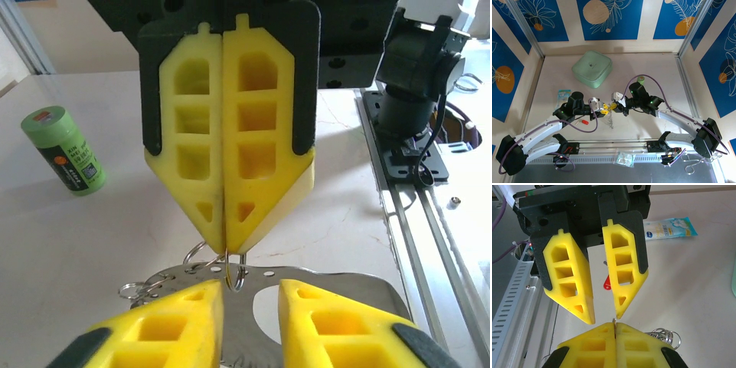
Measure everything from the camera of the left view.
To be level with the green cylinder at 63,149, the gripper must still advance 26 centimeters.
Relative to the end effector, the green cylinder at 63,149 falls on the left.
